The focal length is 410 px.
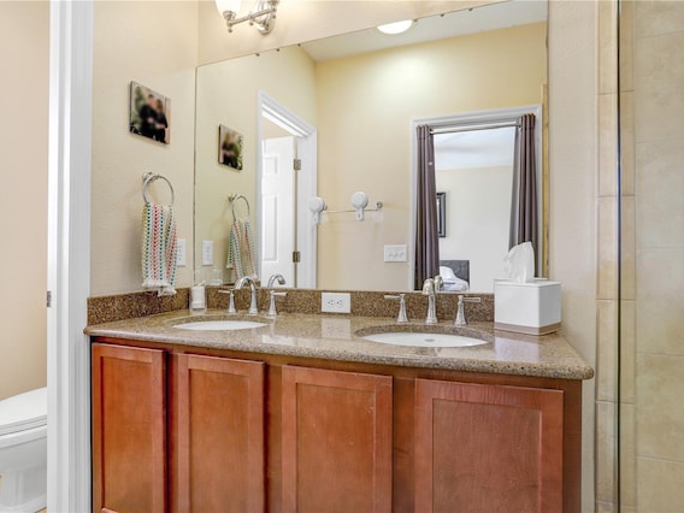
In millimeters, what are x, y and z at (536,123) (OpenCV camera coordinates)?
(686, -470, 1438)

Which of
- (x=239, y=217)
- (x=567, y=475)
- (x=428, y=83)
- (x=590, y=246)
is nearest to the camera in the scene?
(x=567, y=475)

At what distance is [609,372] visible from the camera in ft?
4.17

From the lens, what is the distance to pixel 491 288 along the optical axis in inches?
59.2

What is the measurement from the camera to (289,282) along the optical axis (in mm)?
1831

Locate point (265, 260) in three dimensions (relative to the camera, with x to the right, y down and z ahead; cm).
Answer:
(-35, 2, 190)

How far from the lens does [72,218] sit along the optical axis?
1407 millimetres

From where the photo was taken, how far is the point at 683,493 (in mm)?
1112

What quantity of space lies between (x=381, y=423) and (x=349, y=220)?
0.93 metres

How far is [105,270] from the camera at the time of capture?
153cm

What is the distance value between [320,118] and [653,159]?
1214 mm

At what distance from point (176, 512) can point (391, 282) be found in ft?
3.47

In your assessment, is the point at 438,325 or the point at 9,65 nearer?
the point at 438,325

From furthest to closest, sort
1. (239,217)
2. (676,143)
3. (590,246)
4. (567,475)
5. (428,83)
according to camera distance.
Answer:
1. (239,217)
2. (428,83)
3. (590,246)
4. (676,143)
5. (567,475)

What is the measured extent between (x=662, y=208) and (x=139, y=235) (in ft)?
5.94

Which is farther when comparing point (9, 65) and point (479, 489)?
point (9, 65)

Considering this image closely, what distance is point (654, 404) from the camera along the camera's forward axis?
1.17 m

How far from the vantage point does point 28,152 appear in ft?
7.47

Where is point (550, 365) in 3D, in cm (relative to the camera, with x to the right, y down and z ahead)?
(45, 24, 88)

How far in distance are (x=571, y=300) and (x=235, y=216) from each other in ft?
4.80

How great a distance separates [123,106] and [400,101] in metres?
1.09

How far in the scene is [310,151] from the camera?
1.82m

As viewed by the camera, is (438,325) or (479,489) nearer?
(479,489)
